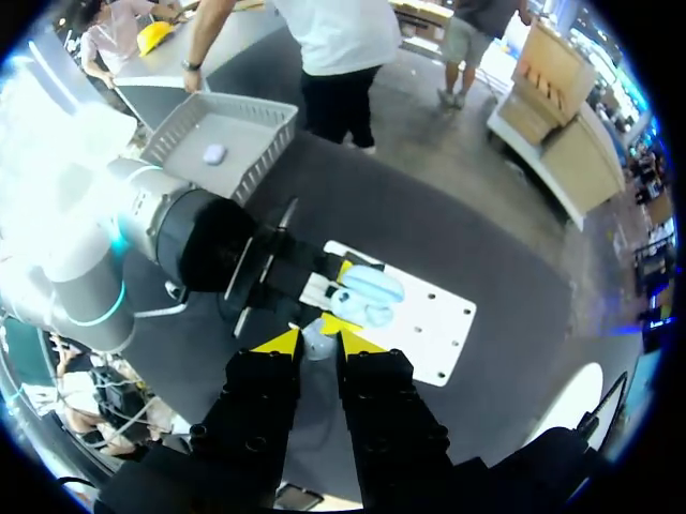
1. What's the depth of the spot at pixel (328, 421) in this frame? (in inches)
I'd estimate 12.1 in.
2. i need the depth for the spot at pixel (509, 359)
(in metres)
It's roughly 0.309 m from the lens.
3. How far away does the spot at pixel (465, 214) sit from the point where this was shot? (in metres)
0.385 m or so.
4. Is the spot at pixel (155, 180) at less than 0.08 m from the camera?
Nope.
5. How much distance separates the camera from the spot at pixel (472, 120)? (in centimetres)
Somewhere near 126.9 cm.
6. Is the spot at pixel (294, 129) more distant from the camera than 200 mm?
Yep.
